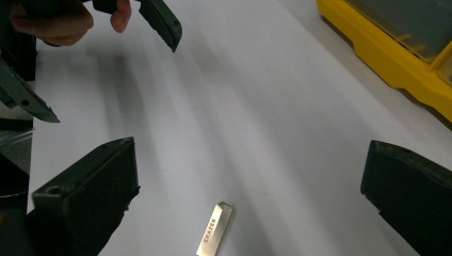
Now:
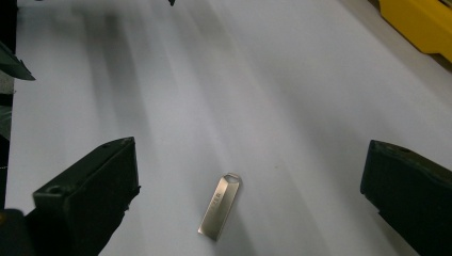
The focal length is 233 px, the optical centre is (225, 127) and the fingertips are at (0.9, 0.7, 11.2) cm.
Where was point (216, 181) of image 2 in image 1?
[212, 208]
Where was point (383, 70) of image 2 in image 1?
[358, 104]
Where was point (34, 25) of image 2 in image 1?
[52, 66]
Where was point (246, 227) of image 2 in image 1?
[239, 250]
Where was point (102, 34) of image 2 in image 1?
[113, 73]
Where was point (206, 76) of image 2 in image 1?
[204, 111]
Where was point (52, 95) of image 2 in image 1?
[69, 129]
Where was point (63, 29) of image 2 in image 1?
[78, 69]
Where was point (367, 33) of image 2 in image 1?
[344, 71]
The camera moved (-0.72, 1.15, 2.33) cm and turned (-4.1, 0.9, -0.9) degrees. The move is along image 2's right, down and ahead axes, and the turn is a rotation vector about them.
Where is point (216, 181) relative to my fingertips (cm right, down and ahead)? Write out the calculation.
Same point in image 1: (212, 208)
Lens distortion: small
Corrected for the turn = (212, 208) rotated by (4.1, -0.9, 0.9) degrees = (208, 190)
Parallax in y = 190 - 181 = 9 px, too small to triangulate
Depth ≈ 14.5 cm
Right of the camera = (x - centre x) · depth / focal length = (216 - 225) · 14.5 / 233 = -0.6 cm
Down from the camera = (y - centre y) · depth / focal length = (181 - 127) · 14.5 / 233 = 3.4 cm
Offset = (right, down, depth) - fingertips = (-0.6, 3.4, 14.5) - (0.9, 0.7, 11.2) = (-1.5, 2.7, 3.3) cm
Would closing now pinch that exact spot? no
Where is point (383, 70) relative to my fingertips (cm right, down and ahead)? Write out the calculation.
Same point in image 1: (358, 104)
Lens distortion: small
Corrected for the turn = (358, 104) rotated by (4.1, -0.9, 0.9) degrees = (355, 89)
Parallax in x = 355 - 383 = -28 px
Pixels from centre = 355 - 225 = 130 px
Depth = (focal length · move right - pixels from centre · move ahead) / parallax = (233 · (-0.72) - 130 · 2.33) / (-28) = (-167.76 - 302.9) / (-28) = -470.66 / (-28) = 16.8 cm
Right of the camera = (x - centre x) · depth / focal length = (383 - 225) · 16.8 / 233 = 11.4 cm
Down from the camera = (y - centre y) · depth / focal length = (70 - 127) · 16.8 / 233 = -4.1 cm
Offset = (right, down, depth) - fingertips = (11.4, -4.1, 16.8) - (0.9, 0.7, 11.2) = (10.5, -4.8, 5.6) cm
Would closing now pinch that exact spot? no
